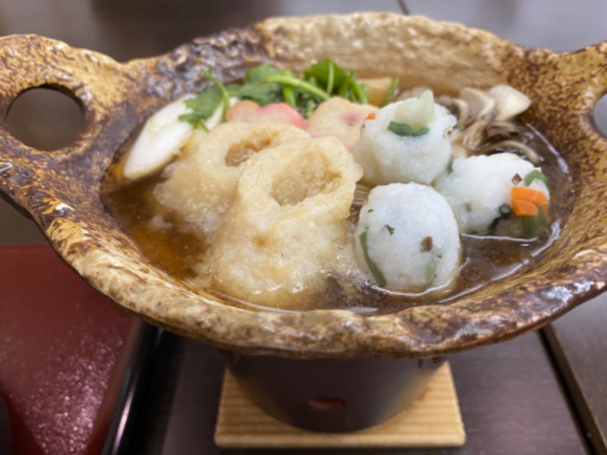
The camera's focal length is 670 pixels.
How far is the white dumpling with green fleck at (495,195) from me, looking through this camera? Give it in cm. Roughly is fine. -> about 27cm
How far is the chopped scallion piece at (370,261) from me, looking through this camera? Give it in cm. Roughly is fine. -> about 26cm
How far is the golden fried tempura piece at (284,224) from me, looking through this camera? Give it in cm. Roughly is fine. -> about 26cm
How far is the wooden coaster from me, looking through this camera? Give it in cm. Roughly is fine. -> about 30cm
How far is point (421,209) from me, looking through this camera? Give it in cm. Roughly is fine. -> about 25cm
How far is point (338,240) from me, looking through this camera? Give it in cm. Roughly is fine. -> about 27cm
